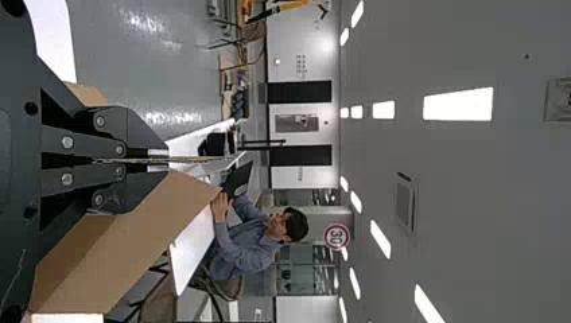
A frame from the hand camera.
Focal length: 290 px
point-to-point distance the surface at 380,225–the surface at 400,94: 248cm
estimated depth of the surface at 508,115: 212cm
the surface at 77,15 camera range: 163cm
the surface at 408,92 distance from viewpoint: 398cm
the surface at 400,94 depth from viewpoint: 428cm
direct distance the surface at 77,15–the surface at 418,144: 360cm
